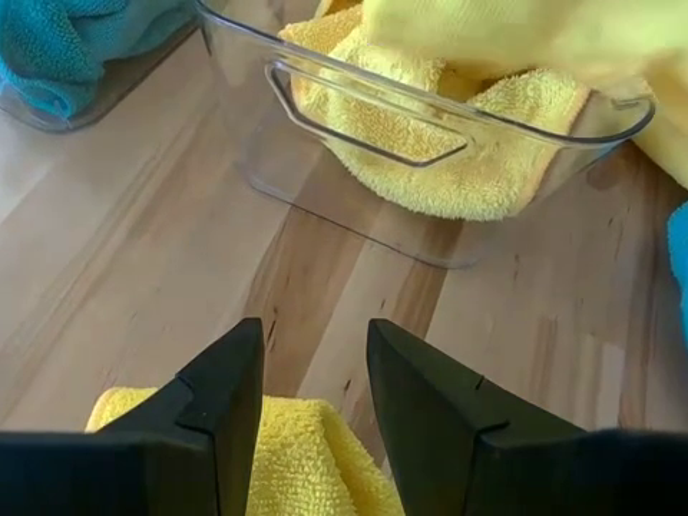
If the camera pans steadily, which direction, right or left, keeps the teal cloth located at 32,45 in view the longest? Left
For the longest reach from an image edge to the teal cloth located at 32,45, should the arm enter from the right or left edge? Right
